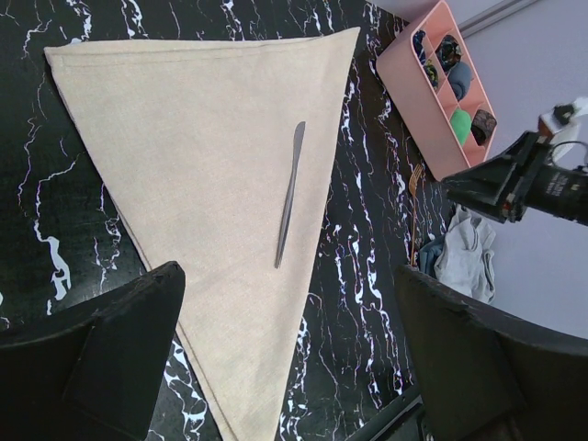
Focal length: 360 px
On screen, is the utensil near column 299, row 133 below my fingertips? no
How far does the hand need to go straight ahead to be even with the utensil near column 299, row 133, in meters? 0.340m
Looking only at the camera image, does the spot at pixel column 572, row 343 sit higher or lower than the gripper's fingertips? lower
